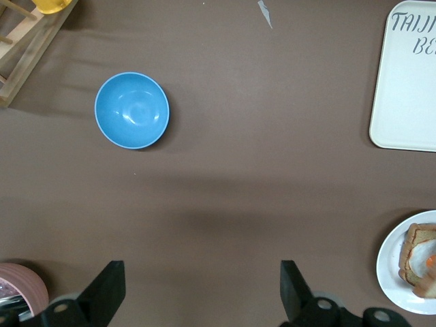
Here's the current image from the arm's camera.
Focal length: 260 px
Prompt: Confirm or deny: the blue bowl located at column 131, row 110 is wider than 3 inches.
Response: yes

